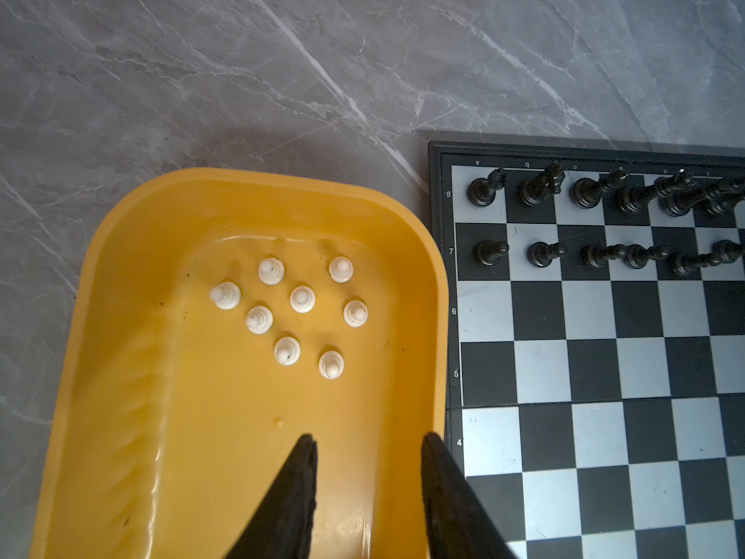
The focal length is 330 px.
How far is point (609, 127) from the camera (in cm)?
26.0
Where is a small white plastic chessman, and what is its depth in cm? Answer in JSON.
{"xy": [259, 318], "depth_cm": 20.1}
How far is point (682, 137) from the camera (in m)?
0.267
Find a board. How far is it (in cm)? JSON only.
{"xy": [650, 420], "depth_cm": 21.1}
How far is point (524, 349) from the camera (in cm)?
20.7
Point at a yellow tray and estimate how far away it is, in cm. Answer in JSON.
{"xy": [184, 414], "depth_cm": 19.5}
